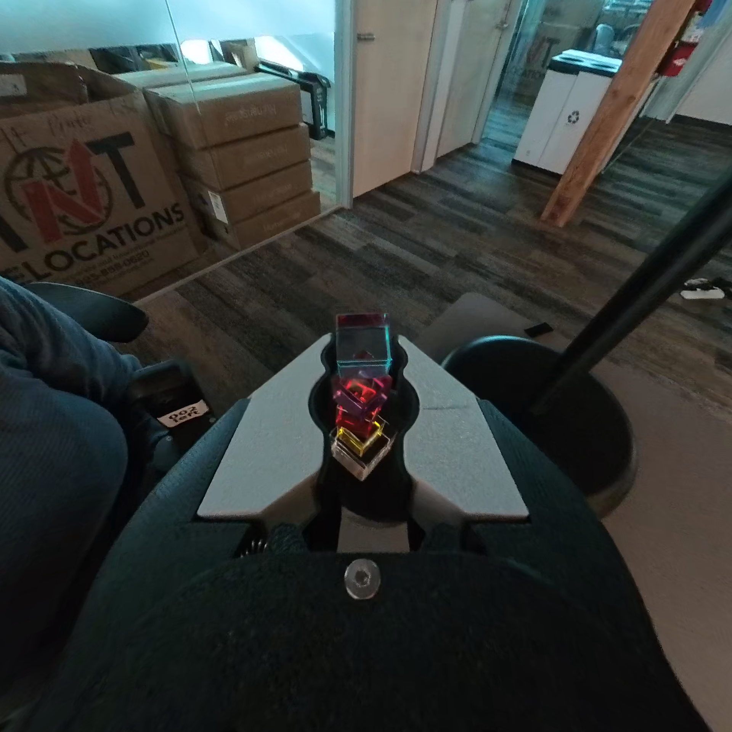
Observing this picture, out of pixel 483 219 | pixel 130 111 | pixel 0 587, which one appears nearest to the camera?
pixel 0 587

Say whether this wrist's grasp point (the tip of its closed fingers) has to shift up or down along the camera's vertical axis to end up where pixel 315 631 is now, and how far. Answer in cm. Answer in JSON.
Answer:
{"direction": "down", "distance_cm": 5.2}

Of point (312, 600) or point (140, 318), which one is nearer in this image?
point (312, 600)

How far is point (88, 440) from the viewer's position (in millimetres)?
313

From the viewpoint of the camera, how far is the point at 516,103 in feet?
13.56

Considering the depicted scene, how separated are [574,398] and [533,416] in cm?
6.5

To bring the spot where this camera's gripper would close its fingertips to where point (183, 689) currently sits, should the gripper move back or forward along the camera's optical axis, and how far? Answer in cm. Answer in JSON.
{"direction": "back", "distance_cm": 11.4}

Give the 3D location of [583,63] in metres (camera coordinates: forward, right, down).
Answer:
(2.504, 1.770, -2.470)

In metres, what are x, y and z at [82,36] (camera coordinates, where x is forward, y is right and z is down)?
(1.022, -0.944, -1.095)

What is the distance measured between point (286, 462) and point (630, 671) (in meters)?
0.07

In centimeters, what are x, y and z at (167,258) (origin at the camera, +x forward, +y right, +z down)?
(172.3, -111.1, -60.2)

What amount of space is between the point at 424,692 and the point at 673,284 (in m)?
0.28

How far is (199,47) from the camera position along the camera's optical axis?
248.3 cm

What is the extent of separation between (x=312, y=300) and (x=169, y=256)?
2.765 ft

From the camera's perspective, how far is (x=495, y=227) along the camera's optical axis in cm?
235.1

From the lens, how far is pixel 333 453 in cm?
25.0

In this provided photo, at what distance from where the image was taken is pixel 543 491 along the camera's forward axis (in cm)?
6.8

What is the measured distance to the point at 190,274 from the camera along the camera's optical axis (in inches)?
70.05

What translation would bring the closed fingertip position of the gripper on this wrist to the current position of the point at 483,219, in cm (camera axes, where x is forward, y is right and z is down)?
(226.1, 92.8, -114.2)

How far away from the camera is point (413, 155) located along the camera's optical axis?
2.76 meters

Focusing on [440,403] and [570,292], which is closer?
[440,403]

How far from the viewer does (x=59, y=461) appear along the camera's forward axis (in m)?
0.28

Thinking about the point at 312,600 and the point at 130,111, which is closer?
the point at 312,600

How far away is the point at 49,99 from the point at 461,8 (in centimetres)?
256.8

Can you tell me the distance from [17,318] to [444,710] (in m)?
0.44

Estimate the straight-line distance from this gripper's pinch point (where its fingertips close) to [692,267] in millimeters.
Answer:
217

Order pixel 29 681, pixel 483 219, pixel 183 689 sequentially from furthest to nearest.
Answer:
pixel 483 219, pixel 29 681, pixel 183 689
